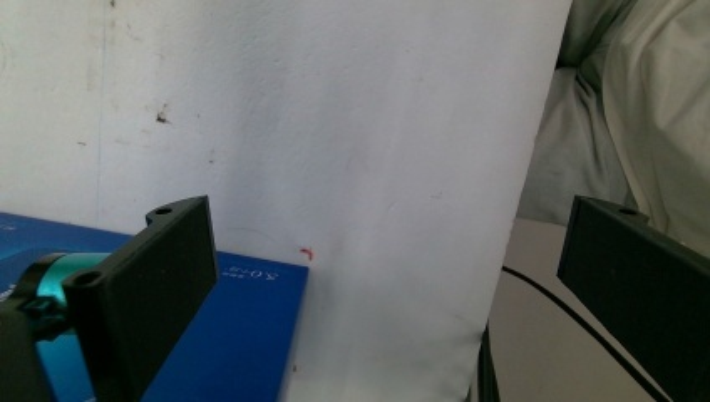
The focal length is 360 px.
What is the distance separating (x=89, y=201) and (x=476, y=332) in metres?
0.300

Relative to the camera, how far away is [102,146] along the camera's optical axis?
0.246 metres

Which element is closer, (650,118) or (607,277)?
(607,277)

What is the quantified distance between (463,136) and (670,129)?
0.673 feet

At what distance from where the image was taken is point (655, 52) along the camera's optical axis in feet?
1.053

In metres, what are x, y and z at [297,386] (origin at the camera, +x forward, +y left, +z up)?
(0.283, 0.044, -0.146)

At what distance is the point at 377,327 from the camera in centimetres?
27.7

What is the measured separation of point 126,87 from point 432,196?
0.222 meters

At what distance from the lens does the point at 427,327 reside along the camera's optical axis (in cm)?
27.8

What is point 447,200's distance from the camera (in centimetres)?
26.2

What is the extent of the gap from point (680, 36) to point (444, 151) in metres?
0.250

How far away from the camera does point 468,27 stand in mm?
241

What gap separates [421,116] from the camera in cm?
25.0

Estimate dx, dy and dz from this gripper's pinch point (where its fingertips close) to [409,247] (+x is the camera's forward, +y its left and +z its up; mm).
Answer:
(154, -30, -28)

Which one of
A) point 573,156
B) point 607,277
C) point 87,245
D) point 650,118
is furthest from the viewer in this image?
point 573,156

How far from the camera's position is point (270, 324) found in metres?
0.190

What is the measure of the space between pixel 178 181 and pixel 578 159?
1.218 feet

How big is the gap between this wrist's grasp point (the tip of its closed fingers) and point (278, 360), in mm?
97

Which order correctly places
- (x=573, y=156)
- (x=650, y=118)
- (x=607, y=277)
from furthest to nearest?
(x=573, y=156)
(x=650, y=118)
(x=607, y=277)

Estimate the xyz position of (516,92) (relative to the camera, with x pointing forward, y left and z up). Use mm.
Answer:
(250, -113, 74)

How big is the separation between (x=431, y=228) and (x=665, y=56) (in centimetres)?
26.8

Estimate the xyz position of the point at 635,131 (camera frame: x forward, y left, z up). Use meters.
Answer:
(0.346, -0.271, 0.066)

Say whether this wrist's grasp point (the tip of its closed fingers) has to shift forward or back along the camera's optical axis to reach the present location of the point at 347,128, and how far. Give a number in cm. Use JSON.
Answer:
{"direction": "forward", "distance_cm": 13.8}

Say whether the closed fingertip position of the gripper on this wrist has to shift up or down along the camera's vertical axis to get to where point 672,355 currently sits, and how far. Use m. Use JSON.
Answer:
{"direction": "down", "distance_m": 0.023}

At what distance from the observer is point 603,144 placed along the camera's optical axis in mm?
365

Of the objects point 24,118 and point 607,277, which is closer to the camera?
point 607,277
